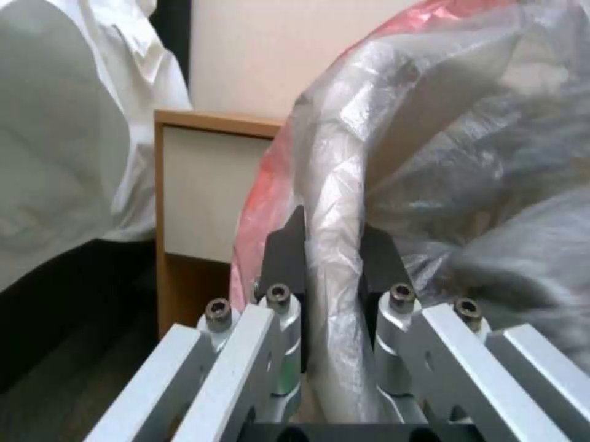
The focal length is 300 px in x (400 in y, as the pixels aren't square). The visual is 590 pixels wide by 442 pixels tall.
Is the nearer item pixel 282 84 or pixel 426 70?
pixel 426 70

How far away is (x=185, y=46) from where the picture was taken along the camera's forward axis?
71.2 cm

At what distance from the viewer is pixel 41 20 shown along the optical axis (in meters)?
0.151

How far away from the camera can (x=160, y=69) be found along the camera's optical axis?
56.6 cm

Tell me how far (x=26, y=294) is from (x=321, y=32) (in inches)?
25.20

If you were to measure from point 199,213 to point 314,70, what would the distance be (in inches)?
16.20

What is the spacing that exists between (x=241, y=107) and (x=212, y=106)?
72 mm

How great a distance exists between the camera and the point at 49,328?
1.257 feet

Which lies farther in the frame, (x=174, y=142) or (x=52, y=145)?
(x=174, y=142)

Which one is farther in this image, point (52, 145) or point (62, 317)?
point (62, 317)

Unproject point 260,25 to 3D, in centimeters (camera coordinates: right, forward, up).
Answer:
(-8.2, 70.4, 34.6)

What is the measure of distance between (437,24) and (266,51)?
64.8cm

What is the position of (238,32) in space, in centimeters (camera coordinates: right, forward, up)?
(-13.5, 71.2, 33.7)

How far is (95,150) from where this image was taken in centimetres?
27.9

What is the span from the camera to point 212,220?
17.79 inches

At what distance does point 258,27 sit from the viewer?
705 mm

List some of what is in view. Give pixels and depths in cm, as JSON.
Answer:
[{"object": "garbage bag", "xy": [431, 142], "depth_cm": 14.1}]

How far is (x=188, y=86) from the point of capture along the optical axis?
2.437ft
